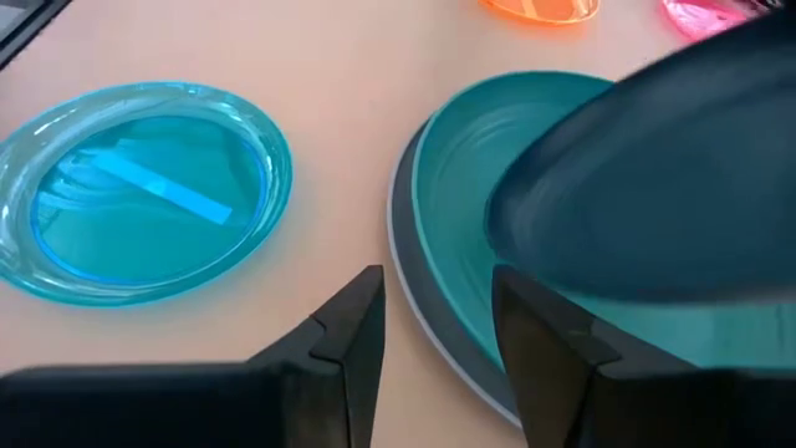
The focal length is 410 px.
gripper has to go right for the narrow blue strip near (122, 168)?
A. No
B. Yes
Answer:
A.
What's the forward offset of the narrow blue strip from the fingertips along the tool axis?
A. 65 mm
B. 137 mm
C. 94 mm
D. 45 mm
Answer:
B.
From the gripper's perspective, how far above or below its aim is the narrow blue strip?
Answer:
Up 4 mm.
